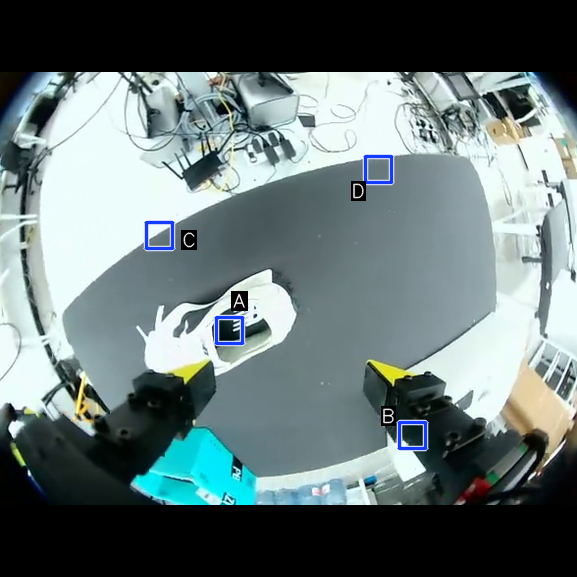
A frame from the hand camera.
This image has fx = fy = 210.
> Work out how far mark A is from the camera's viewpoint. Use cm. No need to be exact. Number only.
31
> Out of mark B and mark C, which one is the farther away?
mark C
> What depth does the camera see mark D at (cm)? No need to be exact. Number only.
28
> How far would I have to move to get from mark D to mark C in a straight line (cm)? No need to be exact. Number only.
38
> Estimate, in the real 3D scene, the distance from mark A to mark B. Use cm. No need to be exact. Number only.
30
